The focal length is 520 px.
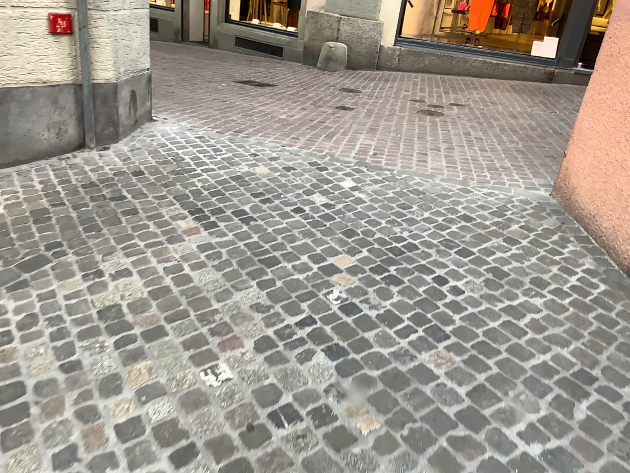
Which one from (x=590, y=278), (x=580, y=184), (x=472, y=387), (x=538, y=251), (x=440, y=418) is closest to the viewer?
(x=440, y=418)

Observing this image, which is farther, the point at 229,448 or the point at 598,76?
the point at 598,76

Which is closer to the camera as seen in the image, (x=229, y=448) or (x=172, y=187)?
(x=229, y=448)

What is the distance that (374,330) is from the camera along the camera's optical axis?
2.12 metres

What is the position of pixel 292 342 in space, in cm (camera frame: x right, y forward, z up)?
(-7, 205, -41)

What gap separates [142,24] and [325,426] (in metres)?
3.37

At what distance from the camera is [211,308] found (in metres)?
2.22

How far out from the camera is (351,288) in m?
2.38

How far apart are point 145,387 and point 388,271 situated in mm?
1233

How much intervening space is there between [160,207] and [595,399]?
234cm

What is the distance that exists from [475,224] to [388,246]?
2.03 feet

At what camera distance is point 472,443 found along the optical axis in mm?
1653

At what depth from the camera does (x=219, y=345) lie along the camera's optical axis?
2.03 m

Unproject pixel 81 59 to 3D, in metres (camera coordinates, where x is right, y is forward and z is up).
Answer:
(-1.51, 3.46, 1.17)

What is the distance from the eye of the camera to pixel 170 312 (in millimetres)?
2184

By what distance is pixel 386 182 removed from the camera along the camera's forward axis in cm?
347

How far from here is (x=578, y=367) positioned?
1.99 meters

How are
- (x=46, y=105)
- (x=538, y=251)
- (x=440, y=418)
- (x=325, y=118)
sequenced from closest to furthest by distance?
(x=440, y=418) < (x=538, y=251) < (x=46, y=105) < (x=325, y=118)

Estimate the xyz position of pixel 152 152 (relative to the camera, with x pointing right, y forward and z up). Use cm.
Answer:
(-113, 375, 60)

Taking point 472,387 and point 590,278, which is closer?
point 472,387

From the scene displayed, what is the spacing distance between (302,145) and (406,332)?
231cm

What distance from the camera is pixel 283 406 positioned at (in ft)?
5.81

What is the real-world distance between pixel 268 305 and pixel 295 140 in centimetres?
223
